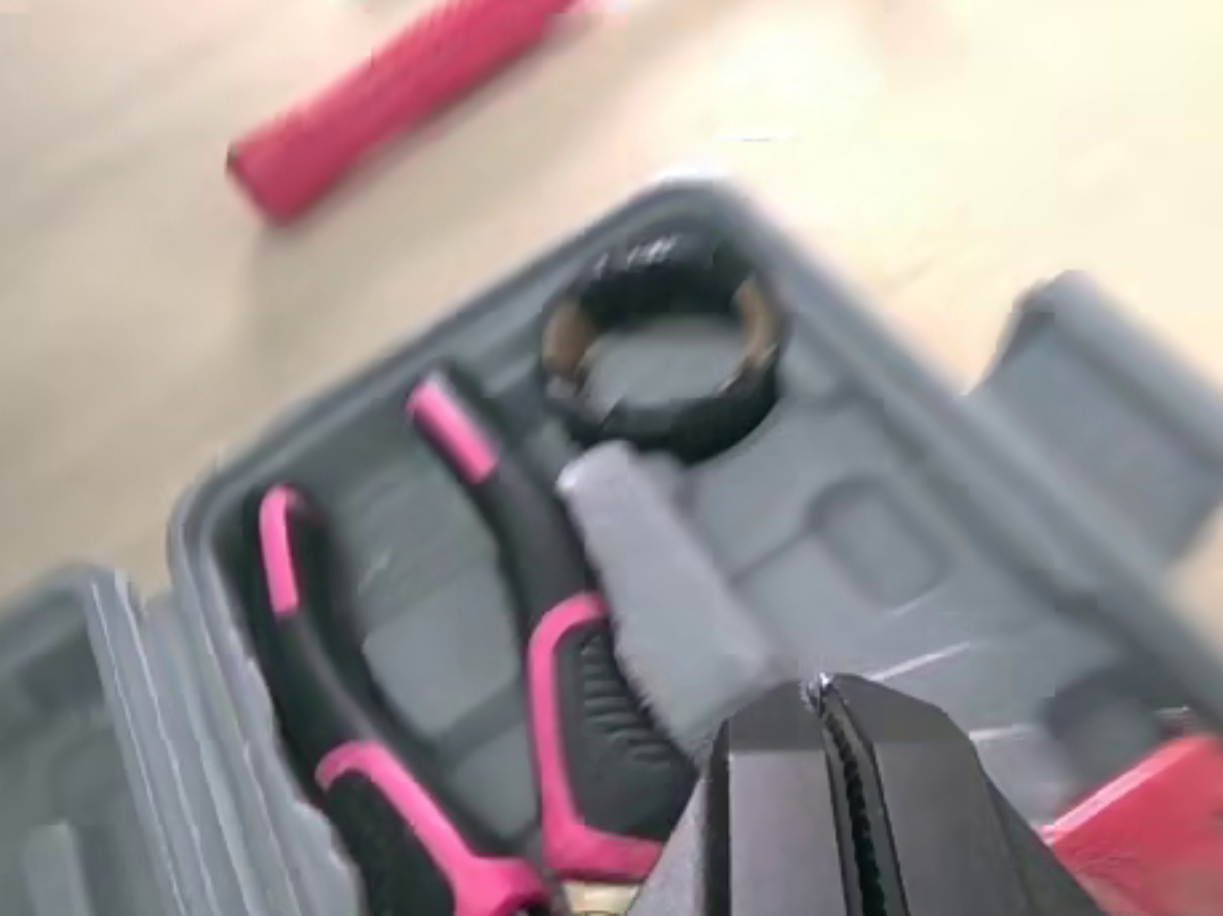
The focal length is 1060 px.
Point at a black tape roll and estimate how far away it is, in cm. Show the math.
Location: (668, 276)
Opposite edges: (542, 331), (781, 357)
Apparent span = √((781 - 542)² + (357 - 331)²) = 240 px
True span ≈ 4.5 cm
Distance = focal length × true span / apparent span = 1060 × 4.5 / 240 = 19.9 cm
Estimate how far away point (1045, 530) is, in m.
0.147
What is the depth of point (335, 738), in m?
0.163
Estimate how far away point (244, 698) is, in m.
0.173
